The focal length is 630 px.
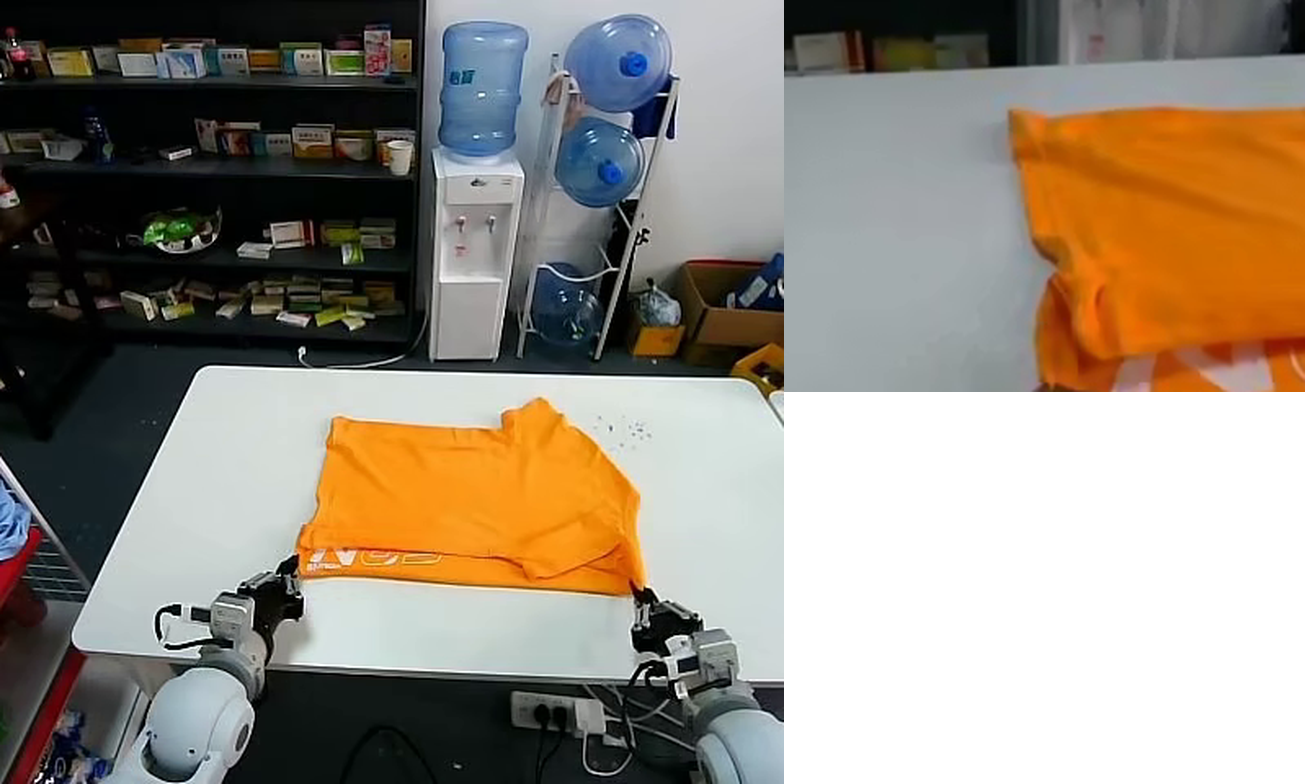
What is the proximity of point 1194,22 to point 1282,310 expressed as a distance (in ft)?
5.912

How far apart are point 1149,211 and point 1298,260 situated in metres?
0.085

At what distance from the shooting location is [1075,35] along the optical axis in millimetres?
1539

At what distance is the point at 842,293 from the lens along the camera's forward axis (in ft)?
0.966

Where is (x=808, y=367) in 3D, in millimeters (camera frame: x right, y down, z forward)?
(-97, 70, 248)

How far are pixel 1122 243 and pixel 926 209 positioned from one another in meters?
0.118

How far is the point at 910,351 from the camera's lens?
0.850 ft

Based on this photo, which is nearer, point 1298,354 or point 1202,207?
point 1298,354

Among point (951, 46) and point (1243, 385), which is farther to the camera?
point (951, 46)

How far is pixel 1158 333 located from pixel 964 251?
0.117m

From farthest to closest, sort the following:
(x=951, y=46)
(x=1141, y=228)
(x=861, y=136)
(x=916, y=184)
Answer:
(x=951, y=46) → (x=861, y=136) → (x=916, y=184) → (x=1141, y=228)

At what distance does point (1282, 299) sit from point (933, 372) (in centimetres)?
15.8

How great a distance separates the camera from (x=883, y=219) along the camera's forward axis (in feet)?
1.178

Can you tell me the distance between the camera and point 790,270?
310mm

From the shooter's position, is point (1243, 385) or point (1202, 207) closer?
point (1243, 385)

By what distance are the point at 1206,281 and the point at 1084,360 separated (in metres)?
0.083

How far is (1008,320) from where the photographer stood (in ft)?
0.915

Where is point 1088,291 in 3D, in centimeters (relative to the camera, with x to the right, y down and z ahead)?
(1.9, 4.1, 27.1)

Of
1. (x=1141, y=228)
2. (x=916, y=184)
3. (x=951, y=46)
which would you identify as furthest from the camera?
(x=951, y=46)

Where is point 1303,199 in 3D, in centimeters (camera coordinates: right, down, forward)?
(15.4, 0.3, 38.2)

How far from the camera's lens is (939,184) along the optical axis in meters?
0.397

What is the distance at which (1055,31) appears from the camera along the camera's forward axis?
154.3 centimetres

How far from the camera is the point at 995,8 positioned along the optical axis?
1.783m
